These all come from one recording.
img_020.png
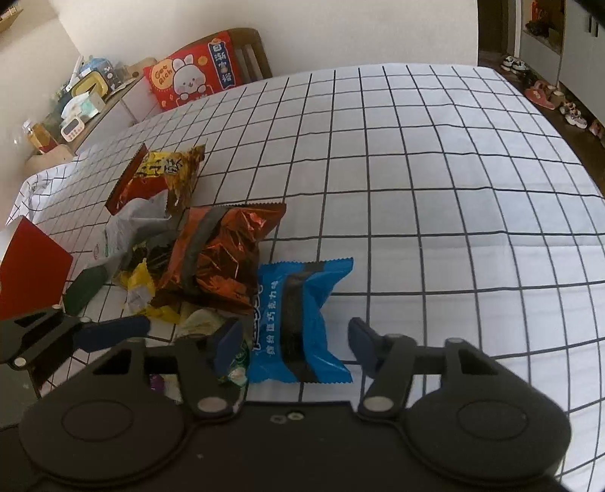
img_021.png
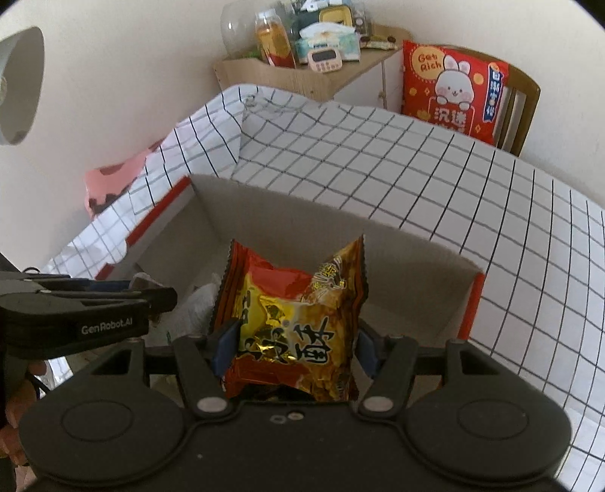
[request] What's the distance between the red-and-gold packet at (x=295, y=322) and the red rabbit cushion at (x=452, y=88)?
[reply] 90.5 cm
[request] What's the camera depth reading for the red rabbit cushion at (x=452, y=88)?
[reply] 65.5 cm
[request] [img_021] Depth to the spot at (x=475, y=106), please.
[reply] 65.1 cm
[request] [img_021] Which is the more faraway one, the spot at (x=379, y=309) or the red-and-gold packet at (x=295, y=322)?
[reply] the spot at (x=379, y=309)
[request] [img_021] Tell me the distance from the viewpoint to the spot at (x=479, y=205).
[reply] 30.3 cm
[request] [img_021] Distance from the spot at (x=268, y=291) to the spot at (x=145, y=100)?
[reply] 62.7 cm
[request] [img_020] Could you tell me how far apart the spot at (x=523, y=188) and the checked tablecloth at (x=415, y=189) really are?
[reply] 10.9 cm
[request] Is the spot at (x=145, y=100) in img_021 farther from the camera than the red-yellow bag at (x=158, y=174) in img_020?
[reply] yes
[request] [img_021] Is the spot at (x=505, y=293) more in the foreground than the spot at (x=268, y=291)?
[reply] no
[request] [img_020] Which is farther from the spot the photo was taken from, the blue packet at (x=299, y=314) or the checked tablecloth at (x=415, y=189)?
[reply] the checked tablecloth
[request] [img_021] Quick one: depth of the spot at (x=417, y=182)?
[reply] 34.3 cm
